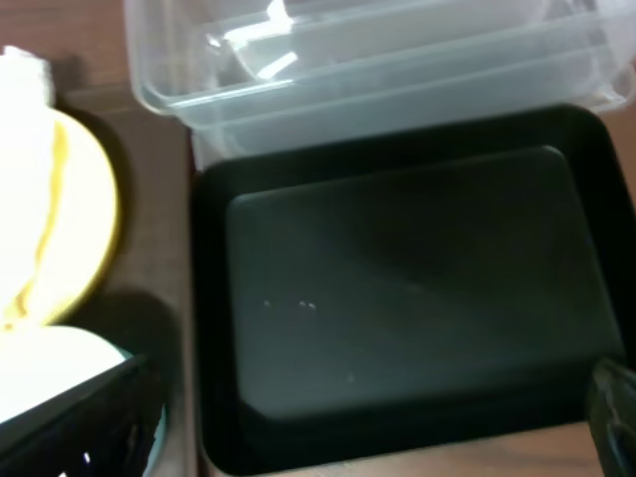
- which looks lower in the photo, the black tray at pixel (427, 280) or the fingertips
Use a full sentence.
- In the photo, the fingertips appear lower than the black tray at pixel (427, 280).
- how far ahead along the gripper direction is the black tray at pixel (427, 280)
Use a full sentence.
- Looking down the gripper's axis, the fingertips are behind the black tray at pixel (427, 280) by 18.0 centimetres.
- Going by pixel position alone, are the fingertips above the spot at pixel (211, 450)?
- Yes.
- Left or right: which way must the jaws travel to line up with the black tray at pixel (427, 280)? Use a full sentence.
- To center on the black tray at pixel (427, 280), the arm must translate right.
